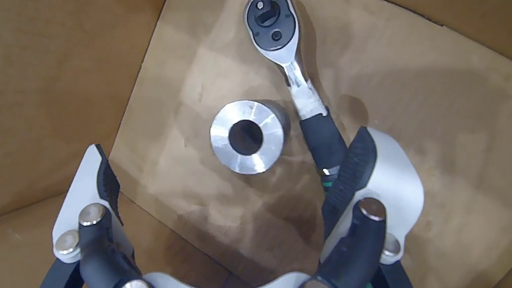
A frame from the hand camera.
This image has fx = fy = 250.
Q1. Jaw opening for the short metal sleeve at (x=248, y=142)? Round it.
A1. about 4 cm

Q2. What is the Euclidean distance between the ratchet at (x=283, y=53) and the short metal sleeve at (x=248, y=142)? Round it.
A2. about 5 cm

